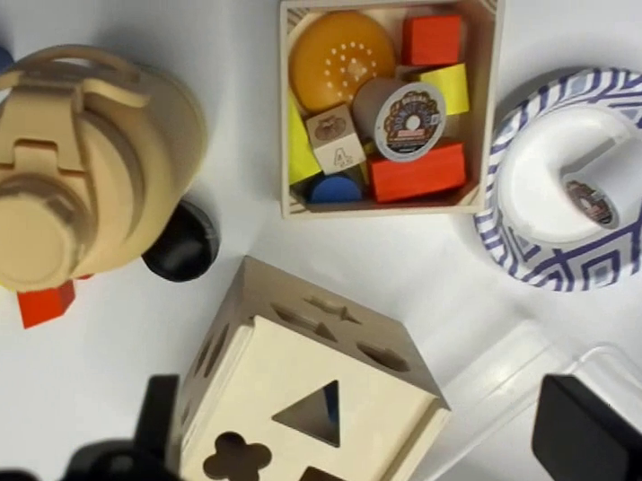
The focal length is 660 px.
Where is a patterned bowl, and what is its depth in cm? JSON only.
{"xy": [584, 263], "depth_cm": 48.8}
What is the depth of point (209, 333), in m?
0.519
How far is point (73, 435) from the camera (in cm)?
58.8
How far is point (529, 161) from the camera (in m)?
0.476
